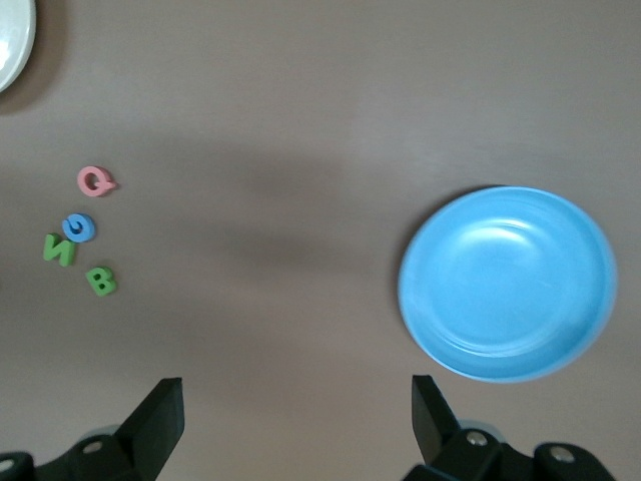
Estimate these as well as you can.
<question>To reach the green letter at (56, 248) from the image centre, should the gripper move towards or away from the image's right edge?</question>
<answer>Away from.</answer>
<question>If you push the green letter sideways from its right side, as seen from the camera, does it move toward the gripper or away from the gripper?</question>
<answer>Away from the gripper.</answer>
